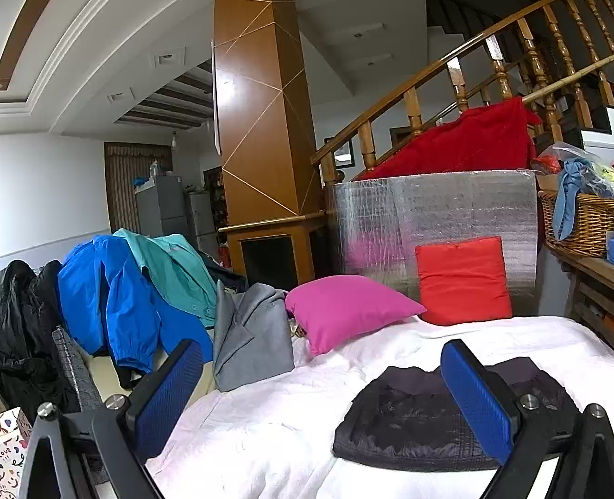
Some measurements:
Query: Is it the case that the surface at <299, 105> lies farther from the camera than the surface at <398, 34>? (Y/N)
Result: N
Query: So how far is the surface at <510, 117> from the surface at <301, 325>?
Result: 4.3 ft
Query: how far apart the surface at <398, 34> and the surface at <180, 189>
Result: 13.4 ft
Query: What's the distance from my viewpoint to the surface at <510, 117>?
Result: 3.2 ft
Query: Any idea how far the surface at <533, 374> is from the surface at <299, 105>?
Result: 4.8 ft
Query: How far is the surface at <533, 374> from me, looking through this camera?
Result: 1.6 ft
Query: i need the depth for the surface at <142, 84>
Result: 8.4 ft
